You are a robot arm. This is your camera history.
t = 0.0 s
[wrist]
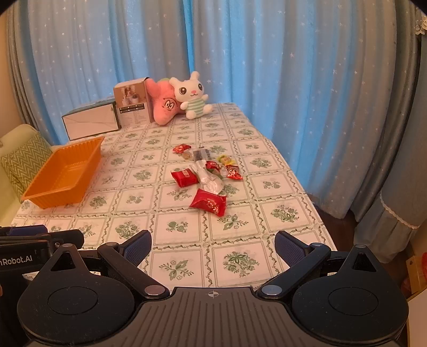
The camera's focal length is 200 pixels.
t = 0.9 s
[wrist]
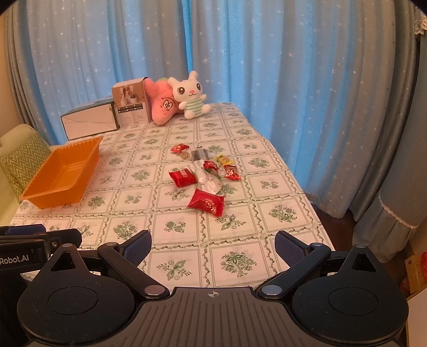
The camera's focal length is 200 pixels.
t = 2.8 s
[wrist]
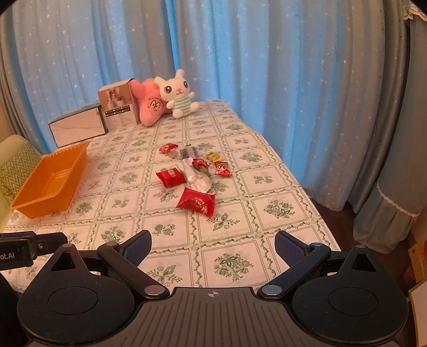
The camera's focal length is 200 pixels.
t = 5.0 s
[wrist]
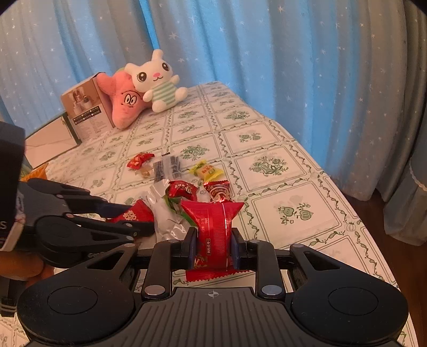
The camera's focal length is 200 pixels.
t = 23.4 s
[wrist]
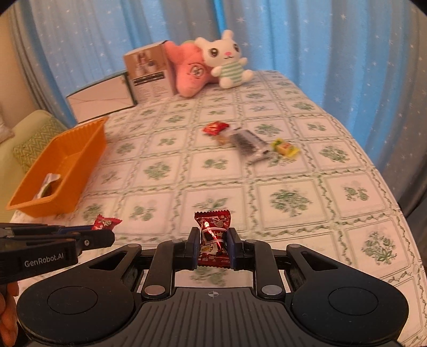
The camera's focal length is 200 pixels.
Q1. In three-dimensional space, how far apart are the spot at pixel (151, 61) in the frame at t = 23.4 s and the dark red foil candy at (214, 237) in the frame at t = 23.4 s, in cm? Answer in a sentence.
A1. The dark red foil candy at (214, 237) in the frame at t = 23.4 s lies at a distance from the spot at pixel (151, 61) in the frame at t = 23.4 s of about 59.8 cm.

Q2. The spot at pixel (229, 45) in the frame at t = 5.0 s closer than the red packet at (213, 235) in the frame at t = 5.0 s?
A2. Nope

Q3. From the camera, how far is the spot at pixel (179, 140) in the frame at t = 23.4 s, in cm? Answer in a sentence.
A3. The spot at pixel (179, 140) in the frame at t = 23.4 s appears at a camera distance of 39.1 cm.

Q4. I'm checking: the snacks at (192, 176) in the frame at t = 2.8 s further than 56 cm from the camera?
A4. Nope

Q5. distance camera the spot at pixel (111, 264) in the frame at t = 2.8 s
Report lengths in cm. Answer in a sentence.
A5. The distance between the lens and the spot at pixel (111, 264) in the frame at t = 2.8 s is 6.9 cm.

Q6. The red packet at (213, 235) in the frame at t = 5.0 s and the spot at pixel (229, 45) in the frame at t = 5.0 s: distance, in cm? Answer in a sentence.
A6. The Euclidean distance from the red packet at (213, 235) in the frame at t = 5.0 s to the spot at pixel (229, 45) in the frame at t = 5.0 s measures 76.2 cm.

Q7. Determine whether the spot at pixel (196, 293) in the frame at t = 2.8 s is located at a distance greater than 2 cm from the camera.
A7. Yep

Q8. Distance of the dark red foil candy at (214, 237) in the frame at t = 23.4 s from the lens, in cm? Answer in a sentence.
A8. The dark red foil candy at (214, 237) in the frame at t = 23.4 s sits 13.7 cm from the camera.

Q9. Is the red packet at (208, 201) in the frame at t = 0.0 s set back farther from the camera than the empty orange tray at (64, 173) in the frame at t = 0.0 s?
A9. Nope

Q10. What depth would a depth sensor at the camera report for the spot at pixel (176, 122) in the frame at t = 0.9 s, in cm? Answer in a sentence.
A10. The distance between the lens and the spot at pixel (176, 122) in the frame at t = 0.9 s is 76.3 cm.

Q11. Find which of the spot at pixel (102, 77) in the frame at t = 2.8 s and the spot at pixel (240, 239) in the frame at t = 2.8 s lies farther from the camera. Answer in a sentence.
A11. Between the spot at pixel (240, 239) in the frame at t = 2.8 s and the spot at pixel (102, 77) in the frame at t = 2.8 s, the one that lies farther from the camera is the spot at pixel (102, 77) in the frame at t = 2.8 s.

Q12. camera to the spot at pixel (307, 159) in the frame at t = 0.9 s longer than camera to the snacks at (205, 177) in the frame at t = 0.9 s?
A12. Yep

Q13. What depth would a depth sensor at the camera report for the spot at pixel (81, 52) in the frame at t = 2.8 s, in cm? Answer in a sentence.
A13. The depth of the spot at pixel (81, 52) in the frame at t = 2.8 s is 75.2 cm.

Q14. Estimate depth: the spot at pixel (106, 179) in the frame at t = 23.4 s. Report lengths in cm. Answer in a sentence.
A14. The photo places the spot at pixel (106, 179) in the frame at t = 23.4 s at a depth of 34.9 cm.

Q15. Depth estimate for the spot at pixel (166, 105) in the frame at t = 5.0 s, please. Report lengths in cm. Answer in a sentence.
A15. Judging by eye, the spot at pixel (166, 105) in the frame at t = 5.0 s is 52.1 cm from the camera.

